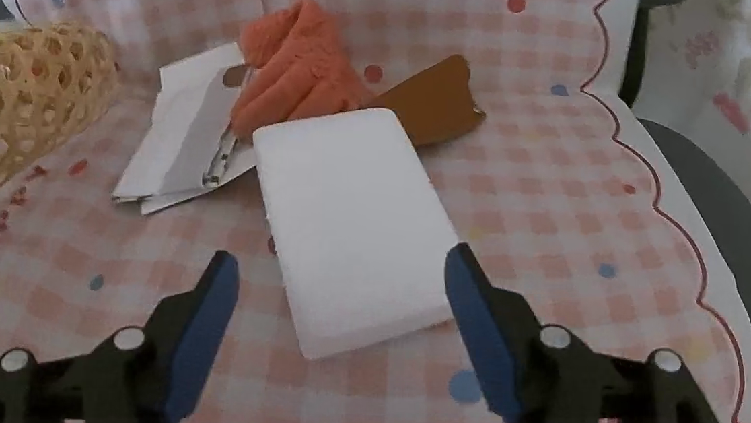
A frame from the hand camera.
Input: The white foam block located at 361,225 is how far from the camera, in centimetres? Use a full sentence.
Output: The camera is separated from the white foam block located at 361,225 by 15.8cm.
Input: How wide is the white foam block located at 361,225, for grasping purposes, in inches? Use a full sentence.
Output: The white foam block located at 361,225 measures 2.7in across.
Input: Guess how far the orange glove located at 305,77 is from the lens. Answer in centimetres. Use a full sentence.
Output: From the lens, the orange glove located at 305,77 is about 24.6cm away.
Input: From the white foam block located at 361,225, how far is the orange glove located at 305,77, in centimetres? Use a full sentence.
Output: A straight line from the white foam block located at 361,225 to the orange glove located at 305,77 would be 11.9cm long.
